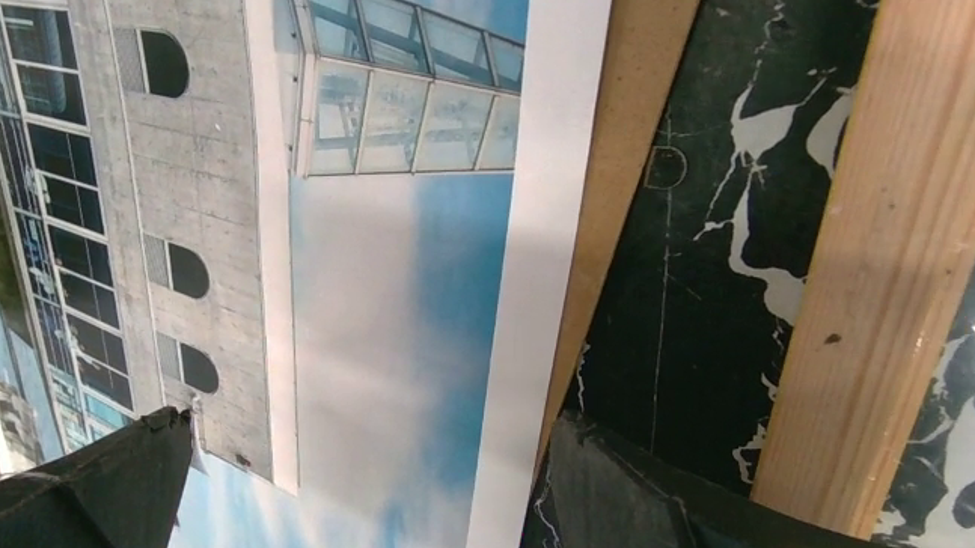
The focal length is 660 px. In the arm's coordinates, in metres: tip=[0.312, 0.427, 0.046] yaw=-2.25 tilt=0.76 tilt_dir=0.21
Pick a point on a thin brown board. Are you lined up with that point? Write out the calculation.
Thin brown board: at (945, 95)
Spot straight below the gripper: (426, 382)
Gap right in the image ≈ 0.088 m
Gap up in the image ≈ 0.072 m
Image right, in the arm's axes = (cos(yaw), sin(yaw)) = (cos(-2.25), sin(-2.25)) = (-0.628, -0.778)
Image up, in the arm's axes = (-sin(yaw), cos(yaw)) = (0.778, -0.628)
Move = gap right × image right + gap up × image up = 0.088 × (-0.628, -0.778) + 0.072 × (0.778, -0.628) = (0.001, -0.114) m
Goal = tip + move = (0.312, 0.427) + (0.001, -0.114) = (0.313, 0.313) m
Length of the move = √(0.001² + (-0.114)²) = 0.114 m
Lined up (within 0.02 m)? 0.114 ≥ 0.02, so no
